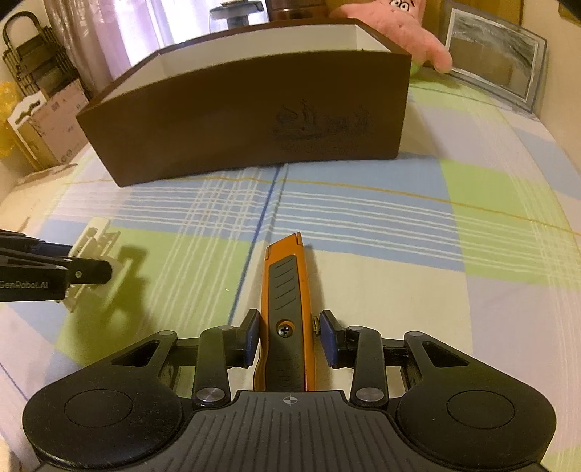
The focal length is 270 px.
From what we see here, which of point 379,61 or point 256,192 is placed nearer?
point 379,61

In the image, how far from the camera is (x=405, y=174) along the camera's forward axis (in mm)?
248

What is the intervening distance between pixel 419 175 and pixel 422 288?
12.7cm

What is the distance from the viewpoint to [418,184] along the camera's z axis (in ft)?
0.78

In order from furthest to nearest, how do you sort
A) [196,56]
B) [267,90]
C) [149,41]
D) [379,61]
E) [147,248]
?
[149,41] > [196,56] > [147,248] > [267,90] > [379,61]

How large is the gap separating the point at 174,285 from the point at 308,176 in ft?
0.53

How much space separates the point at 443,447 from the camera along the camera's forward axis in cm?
3.7

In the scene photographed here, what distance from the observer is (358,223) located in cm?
22.1

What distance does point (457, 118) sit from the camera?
0.31m

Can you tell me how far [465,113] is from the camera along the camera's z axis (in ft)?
1.03

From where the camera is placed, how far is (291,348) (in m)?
0.12

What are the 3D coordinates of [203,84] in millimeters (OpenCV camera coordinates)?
(-75, -145, 195)

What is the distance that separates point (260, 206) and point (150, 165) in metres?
0.14

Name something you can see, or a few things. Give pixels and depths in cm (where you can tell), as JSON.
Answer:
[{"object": "box", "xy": [251, 116], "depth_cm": 22.5}, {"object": "pink plush toy", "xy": [399, 25]}, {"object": "bracket", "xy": [96, 250], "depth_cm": 18.7}]

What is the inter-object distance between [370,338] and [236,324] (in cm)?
11.8

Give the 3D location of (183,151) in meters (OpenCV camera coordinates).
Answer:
(-0.112, -0.105, 0.257)

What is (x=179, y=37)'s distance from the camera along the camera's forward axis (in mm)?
1089

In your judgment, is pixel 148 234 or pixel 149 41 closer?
pixel 148 234
